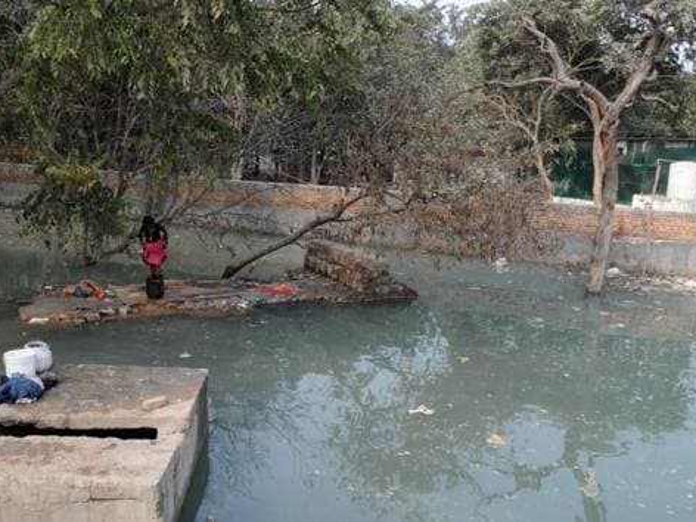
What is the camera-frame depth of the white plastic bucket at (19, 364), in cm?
568.0
